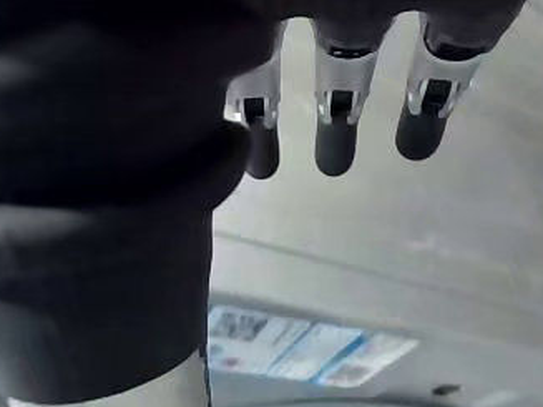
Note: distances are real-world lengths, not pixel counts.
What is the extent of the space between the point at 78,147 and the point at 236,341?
21.3 cm

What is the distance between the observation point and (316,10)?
6.9cm

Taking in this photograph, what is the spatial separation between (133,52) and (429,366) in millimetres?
287

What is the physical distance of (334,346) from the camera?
0.856ft

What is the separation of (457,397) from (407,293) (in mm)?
124

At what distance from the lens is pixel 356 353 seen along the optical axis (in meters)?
0.267

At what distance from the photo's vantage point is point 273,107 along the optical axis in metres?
0.158

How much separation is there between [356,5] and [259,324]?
0.631 ft

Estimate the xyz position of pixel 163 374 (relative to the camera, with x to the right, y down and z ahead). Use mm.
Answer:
(-15, 24, 68)

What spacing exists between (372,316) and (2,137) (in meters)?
0.221

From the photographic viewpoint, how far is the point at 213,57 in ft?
0.181

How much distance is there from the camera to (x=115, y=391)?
0.217 ft

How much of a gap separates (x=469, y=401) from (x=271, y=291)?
0.679 ft

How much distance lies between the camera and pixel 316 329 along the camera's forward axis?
0.812 ft

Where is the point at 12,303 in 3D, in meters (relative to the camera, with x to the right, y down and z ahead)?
(-0.031, 0.012, 0.059)

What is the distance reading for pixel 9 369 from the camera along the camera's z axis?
6.5 centimetres

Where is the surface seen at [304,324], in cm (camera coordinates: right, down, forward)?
(1.7, 6.0, 24.3)

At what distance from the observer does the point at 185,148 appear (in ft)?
0.191
